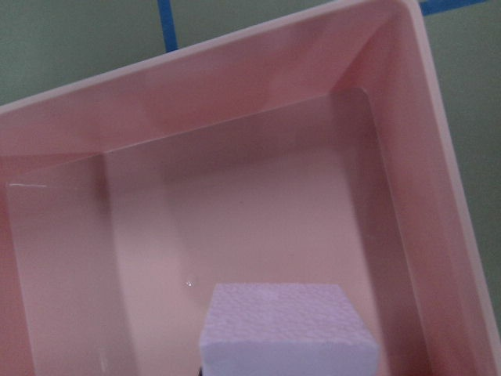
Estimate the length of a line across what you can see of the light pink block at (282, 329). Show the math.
Physical size ≈ 4.3 cm
Opposite edges: (203, 329), (367, 329)
Size in pixels = 367 − 203 = 164 px
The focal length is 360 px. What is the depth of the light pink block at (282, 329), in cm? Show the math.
Depth = focal length × physical size / size in pixels = 360 × 4.3 / 164 = 9.4 cm
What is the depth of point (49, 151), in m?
0.263
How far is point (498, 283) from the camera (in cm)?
23.1
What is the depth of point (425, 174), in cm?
17.7
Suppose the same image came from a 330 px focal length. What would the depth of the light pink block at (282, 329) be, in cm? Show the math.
Depth = focal length × physical size / size in pixels = 330 × 4.3 / 164 = 8.7 cm
